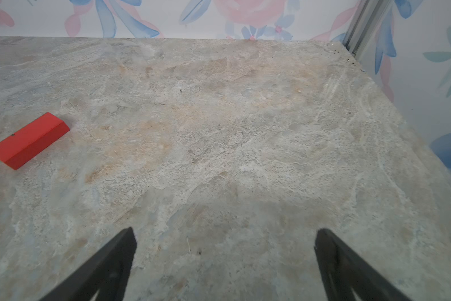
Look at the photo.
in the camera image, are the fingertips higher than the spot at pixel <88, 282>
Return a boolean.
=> True
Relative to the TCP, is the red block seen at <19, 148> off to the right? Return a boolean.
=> False
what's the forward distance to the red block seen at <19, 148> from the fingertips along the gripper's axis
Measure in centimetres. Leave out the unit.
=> 10.3
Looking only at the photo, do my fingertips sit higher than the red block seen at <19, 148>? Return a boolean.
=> False
